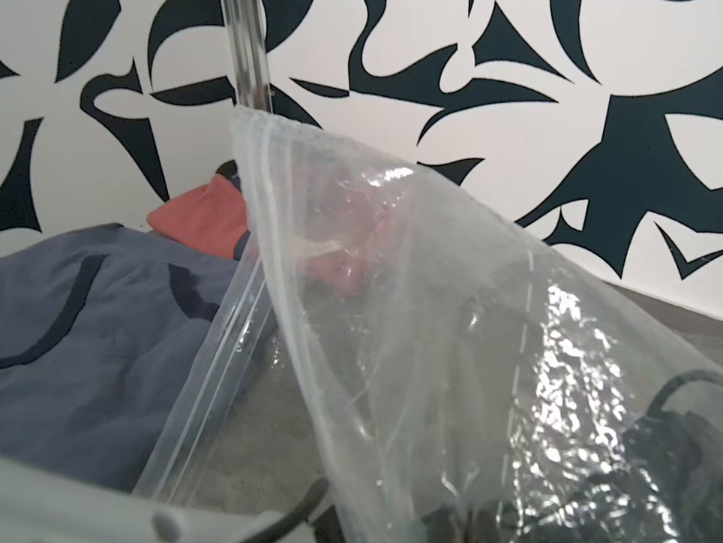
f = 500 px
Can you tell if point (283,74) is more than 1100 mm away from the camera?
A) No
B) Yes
A)

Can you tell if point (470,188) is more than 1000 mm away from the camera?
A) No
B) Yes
A)

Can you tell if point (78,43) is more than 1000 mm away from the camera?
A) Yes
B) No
B)

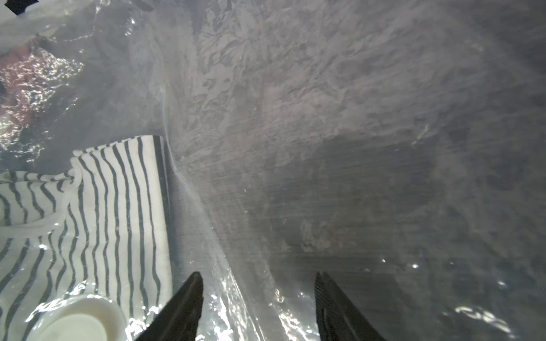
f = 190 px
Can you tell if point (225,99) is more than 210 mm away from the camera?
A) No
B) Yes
A)

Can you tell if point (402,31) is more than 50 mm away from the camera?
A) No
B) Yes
B)

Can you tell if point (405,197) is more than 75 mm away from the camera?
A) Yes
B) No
A)

